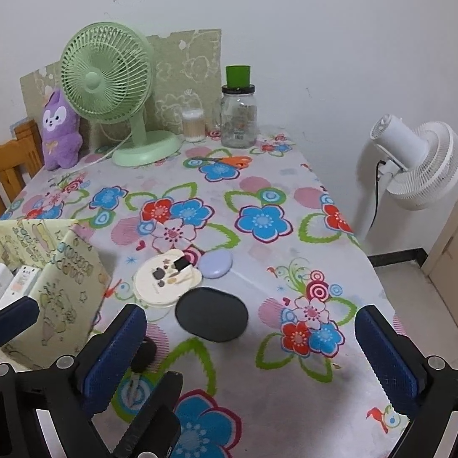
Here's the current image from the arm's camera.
**Measured from the camera's view, what's the offset of the yellow gift box at (68, 290) from the lilac oval case at (215, 264) in left/right, up/down and forward/back? [inches] Positive means right and up and forward.**
-5.2, -0.7, -4.0

**Would the lilac oval case at (215, 264) turn out too wide for fingers spreading to 3 inches?**
No

